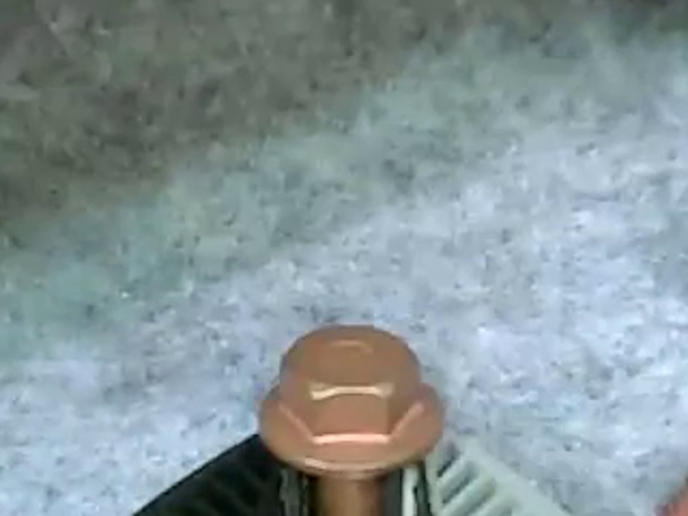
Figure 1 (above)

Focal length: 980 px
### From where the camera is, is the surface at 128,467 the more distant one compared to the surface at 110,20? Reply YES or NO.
YES

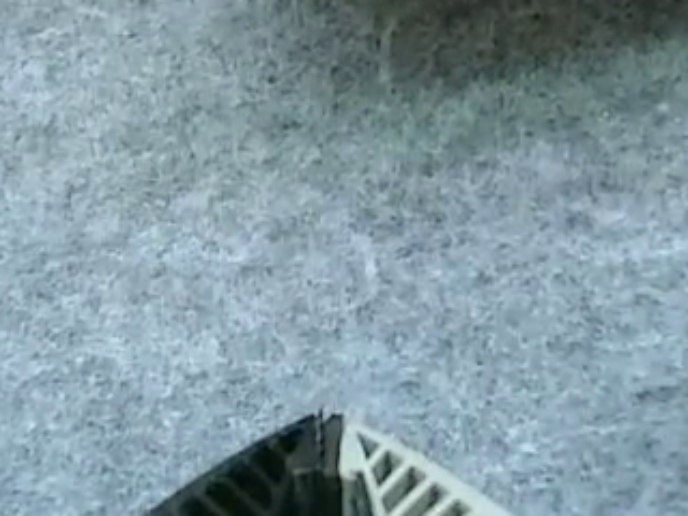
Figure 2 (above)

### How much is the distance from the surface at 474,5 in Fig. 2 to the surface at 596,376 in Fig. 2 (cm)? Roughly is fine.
around 6 centimetres

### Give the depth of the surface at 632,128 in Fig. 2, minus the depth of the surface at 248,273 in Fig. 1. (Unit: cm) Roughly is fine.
3 centimetres

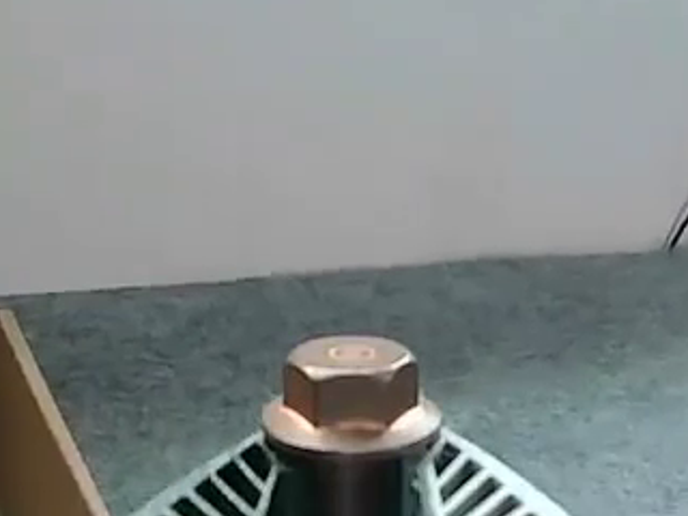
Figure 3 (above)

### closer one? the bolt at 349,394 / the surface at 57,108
the bolt at 349,394

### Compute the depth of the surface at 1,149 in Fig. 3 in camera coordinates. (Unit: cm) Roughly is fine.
around 42 centimetres

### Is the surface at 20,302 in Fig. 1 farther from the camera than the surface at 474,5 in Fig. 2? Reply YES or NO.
NO

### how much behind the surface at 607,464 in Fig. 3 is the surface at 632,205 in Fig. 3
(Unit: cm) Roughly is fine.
around 20 centimetres

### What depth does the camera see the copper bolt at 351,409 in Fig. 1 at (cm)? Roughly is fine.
around 10 centimetres

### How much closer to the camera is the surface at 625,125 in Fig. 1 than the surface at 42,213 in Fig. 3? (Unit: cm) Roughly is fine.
36 centimetres

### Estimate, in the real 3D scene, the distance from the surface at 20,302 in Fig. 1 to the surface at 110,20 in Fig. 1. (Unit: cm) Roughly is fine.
around 3 centimetres

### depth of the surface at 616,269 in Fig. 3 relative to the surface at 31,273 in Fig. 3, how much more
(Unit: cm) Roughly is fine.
around 19 centimetres

